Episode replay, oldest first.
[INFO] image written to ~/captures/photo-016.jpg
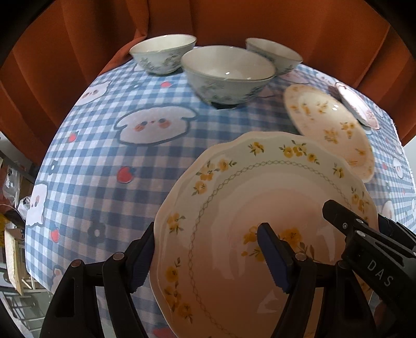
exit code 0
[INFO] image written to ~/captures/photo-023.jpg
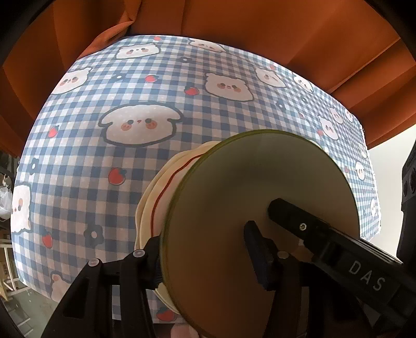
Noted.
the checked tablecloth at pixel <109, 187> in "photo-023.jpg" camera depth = 17cm.
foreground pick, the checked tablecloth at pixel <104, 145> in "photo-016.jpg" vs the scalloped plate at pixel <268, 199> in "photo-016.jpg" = The scalloped plate.
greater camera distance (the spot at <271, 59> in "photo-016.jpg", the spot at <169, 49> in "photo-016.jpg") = The spot at <271, 59> in "photo-016.jpg".
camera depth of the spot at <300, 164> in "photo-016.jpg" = 14cm.
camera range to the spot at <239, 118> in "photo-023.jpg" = 25cm.
